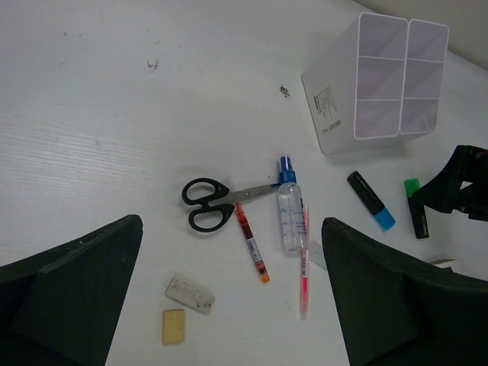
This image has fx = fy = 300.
How broad is the blue-capped bottle in centimeters? -> 3.1 centimetres.
Give me the direct distance from the scissors at column 224, row 200 to the blue-capped bottle at column 290, row 202. (Unit: centimeters) -> 9.0 centimetres.
Length of the blue-capped bottle (longest side) in centimeters? -> 12.9 centimetres.
Report the depth value at the blue-capped highlighter. (Unit: centimeters) -> 46.3 centimetres.
the scissors or the sticker at column 324, row 99 nearer to camera -> The scissors.
